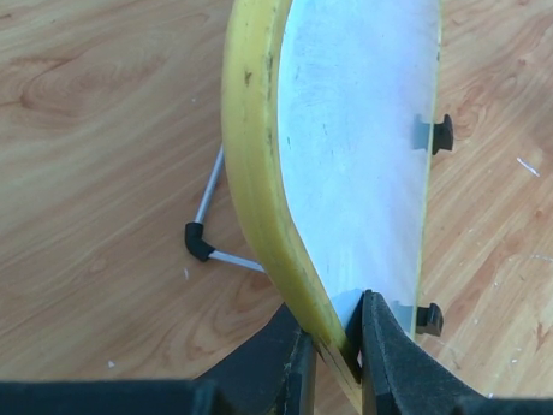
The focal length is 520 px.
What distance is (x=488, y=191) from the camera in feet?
1.365

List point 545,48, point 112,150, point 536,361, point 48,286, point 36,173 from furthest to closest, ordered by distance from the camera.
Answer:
point 545,48 > point 536,361 > point 112,150 > point 36,173 > point 48,286

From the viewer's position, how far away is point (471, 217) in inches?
15.64

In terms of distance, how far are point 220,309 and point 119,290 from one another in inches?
2.21

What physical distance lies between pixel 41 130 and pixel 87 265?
8.7 centimetres

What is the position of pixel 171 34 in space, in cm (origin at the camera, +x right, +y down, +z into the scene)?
(-7.2, -12.1, 38.3)

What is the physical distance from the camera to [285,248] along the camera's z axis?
0.092 metres

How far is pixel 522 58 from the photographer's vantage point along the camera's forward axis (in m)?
0.516

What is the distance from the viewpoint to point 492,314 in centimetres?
36.1

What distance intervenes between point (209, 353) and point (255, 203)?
22.0 cm

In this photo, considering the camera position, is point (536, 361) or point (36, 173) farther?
point (536, 361)

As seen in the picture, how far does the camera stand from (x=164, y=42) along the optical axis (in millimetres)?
378

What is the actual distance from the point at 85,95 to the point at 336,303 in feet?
0.903

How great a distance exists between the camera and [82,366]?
27.2 cm

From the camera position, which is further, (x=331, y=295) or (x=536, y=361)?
(x=536, y=361)

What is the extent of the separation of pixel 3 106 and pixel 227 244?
0.492ft

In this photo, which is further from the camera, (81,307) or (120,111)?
(120,111)

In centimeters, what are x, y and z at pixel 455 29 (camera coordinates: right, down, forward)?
(17.5, -17.4, 49.9)

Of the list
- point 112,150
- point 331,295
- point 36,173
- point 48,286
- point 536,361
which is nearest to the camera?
point 331,295

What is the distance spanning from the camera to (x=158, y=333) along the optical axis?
0.289 meters

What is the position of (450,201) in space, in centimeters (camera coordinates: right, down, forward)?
(13.8, -0.5, 39.8)

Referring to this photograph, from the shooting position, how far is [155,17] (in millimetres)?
386
